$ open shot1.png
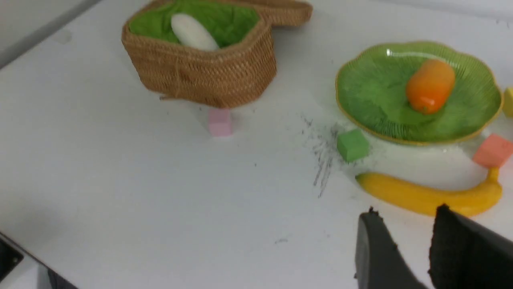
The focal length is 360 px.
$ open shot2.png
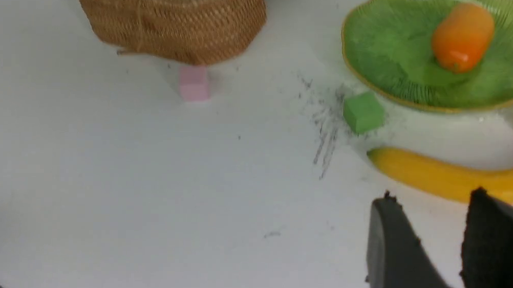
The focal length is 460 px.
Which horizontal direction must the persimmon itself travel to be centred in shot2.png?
left

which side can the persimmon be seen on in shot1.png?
right

